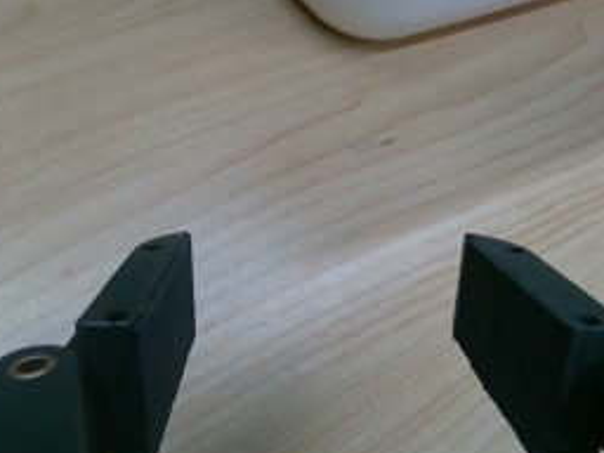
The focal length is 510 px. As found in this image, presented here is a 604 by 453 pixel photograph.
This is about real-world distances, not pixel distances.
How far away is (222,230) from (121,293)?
8.3 cm

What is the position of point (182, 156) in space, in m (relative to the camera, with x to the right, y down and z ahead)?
(-0.040, -0.023, 0.170)

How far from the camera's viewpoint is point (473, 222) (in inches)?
7.01

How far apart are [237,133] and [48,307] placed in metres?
0.084

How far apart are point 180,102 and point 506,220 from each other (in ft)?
0.400

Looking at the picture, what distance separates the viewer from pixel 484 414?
0.472ft

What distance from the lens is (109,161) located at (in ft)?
0.537

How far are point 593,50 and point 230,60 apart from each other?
16.9 cm

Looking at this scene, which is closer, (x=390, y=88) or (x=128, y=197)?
(x=128, y=197)

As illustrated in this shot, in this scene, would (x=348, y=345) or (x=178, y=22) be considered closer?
(x=348, y=345)

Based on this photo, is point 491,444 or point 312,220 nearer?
point 491,444

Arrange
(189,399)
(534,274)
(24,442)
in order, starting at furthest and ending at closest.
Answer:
(189,399)
(534,274)
(24,442)

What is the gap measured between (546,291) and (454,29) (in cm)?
18.3

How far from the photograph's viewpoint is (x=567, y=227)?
0.184 meters

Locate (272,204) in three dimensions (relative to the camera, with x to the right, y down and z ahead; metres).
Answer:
(-0.010, -0.007, 0.167)

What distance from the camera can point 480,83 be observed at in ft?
0.710

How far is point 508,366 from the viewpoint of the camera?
85 mm

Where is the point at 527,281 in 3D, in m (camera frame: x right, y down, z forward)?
(0.036, 0.009, 0.083)

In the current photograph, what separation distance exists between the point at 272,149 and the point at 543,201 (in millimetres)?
99

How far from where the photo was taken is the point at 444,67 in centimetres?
21.8

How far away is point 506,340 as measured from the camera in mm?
85

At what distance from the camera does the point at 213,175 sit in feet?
0.552

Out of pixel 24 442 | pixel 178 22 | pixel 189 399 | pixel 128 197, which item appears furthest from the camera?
pixel 178 22
